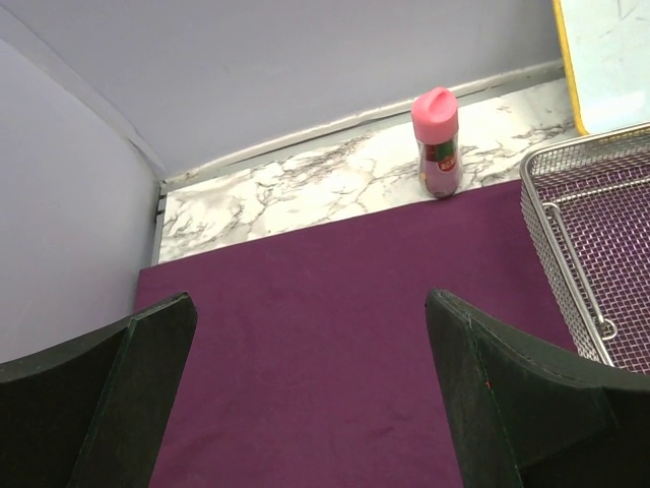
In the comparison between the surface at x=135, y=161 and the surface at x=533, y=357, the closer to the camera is the surface at x=533, y=357.
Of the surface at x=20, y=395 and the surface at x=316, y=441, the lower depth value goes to the surface at x=20, y=395.
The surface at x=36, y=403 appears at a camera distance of 6.8 cm.
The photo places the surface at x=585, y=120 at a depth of 40.4 cm.
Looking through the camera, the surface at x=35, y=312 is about 38.9 cm away.
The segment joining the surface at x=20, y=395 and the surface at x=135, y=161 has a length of 59.0 cm.
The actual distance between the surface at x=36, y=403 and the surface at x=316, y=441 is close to 34.3 cm.
